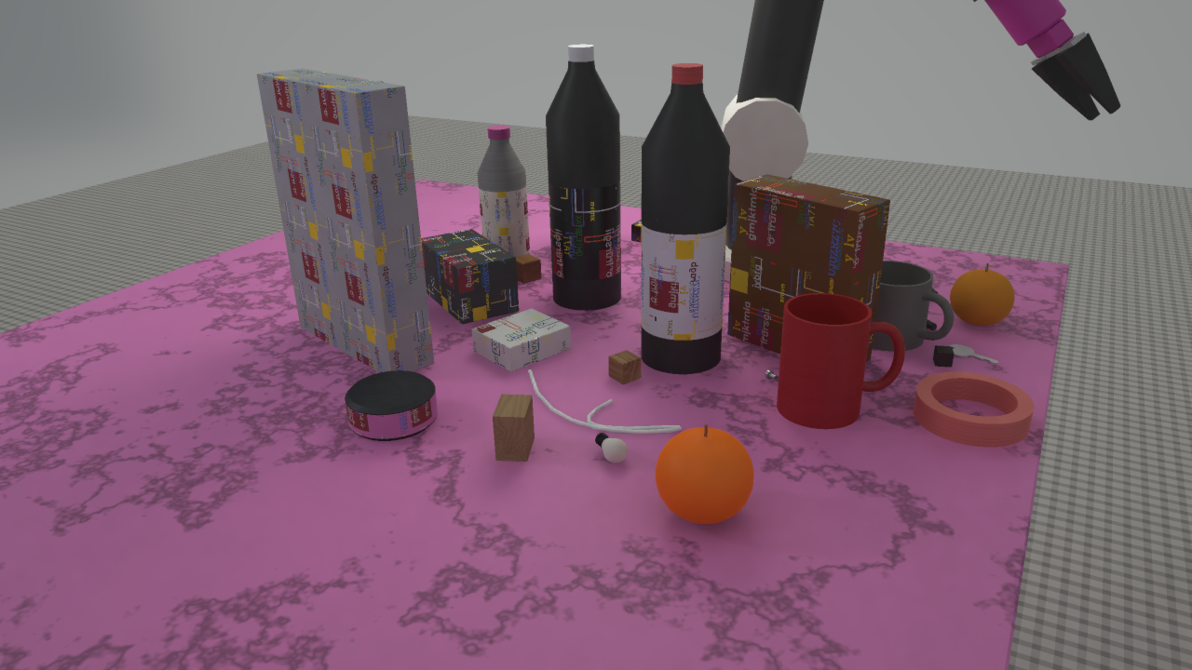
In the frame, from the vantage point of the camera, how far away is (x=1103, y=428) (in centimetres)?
238.7

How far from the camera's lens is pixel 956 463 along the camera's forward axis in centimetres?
76.8

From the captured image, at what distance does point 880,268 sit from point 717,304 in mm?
172

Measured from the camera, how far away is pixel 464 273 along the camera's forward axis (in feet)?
3.413

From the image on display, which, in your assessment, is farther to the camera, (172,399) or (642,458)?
(172,399)

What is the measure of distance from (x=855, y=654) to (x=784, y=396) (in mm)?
309

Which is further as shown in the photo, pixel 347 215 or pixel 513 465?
pixel 347 215

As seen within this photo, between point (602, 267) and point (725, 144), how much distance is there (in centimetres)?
27.0

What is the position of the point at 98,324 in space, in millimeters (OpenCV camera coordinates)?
(-615, -13, 1086)

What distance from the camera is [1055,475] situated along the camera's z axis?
2.185 metres

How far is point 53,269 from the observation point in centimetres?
372.0

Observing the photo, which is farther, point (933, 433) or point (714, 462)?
point (933, 433)

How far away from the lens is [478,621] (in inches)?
23.71

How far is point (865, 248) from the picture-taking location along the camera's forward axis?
0.875 m

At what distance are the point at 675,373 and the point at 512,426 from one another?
231 millimetres

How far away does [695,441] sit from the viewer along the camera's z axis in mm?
676

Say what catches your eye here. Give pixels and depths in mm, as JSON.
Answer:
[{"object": "cube", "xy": [528, 268], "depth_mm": 1180}, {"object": "can", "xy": [391, 405], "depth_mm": 811}]

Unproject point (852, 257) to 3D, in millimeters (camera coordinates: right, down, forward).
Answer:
(253, -77, 866)
